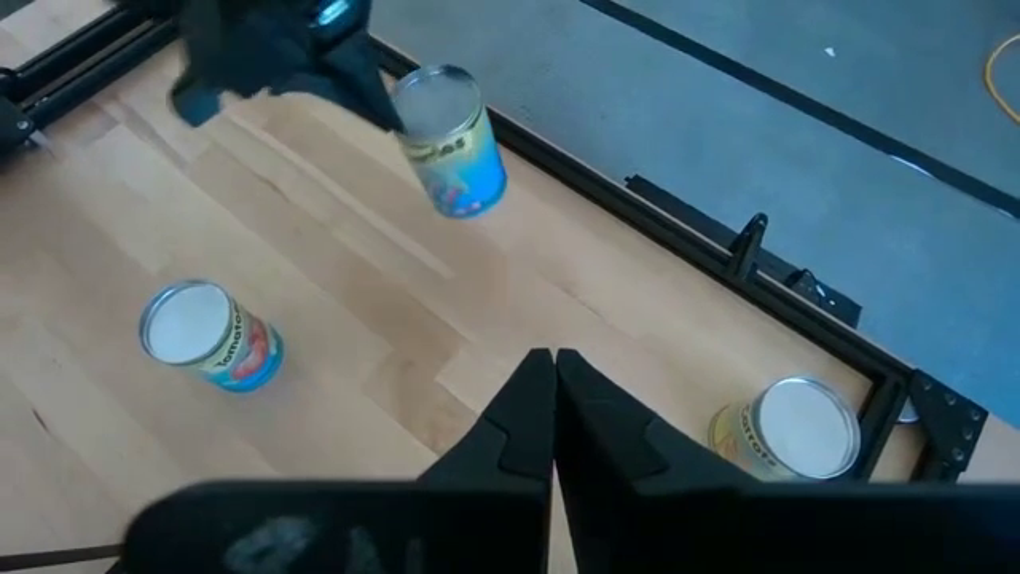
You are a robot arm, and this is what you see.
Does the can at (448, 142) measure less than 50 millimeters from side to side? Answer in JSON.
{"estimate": false}
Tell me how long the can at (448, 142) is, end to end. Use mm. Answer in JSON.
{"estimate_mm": 113}
